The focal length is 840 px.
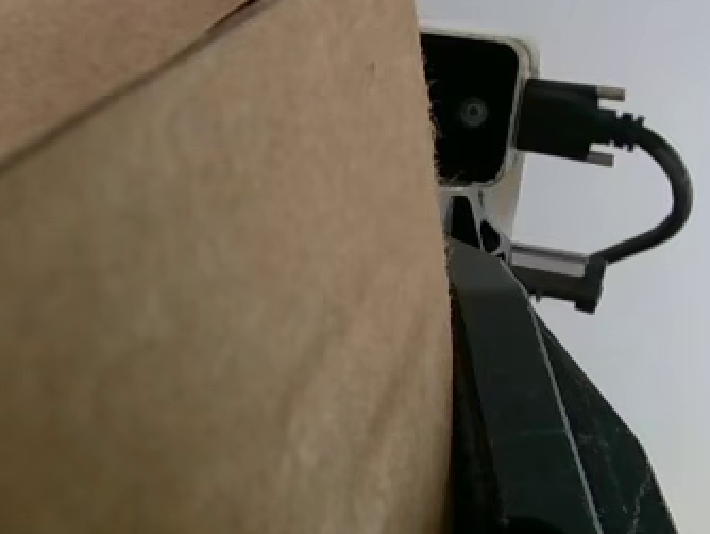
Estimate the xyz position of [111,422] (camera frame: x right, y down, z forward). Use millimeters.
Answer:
(-14, 9, 48)

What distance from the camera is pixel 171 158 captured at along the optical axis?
0.170ft

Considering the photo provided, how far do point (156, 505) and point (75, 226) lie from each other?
0.056 ft

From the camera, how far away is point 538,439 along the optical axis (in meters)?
0.06

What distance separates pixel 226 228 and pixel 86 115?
12 mm

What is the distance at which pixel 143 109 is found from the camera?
5.0 centimetres

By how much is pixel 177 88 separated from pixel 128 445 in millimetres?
22

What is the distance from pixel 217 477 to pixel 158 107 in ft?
0.08

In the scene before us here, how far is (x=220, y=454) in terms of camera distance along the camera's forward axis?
0.05m

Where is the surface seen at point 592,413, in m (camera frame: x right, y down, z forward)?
(0.019, 0.011, 0.068)

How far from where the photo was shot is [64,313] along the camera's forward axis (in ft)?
0.15

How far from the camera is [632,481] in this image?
0.209 ft

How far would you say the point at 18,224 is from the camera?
0.04 metres

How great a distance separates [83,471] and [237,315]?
0.01m

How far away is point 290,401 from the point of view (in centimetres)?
5.9

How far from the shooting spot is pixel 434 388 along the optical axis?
66mm

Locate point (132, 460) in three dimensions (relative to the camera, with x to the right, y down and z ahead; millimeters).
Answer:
(-13, 11, 49)
